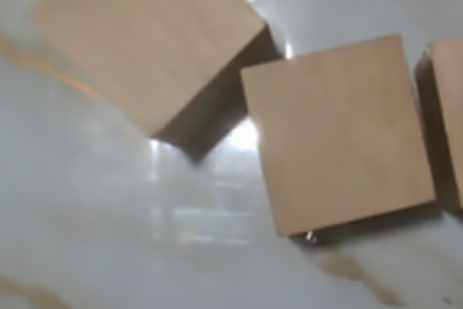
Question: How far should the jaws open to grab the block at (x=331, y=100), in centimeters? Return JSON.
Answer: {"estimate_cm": 5.6}

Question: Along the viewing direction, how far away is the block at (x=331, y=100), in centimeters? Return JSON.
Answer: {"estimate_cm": 31.0}

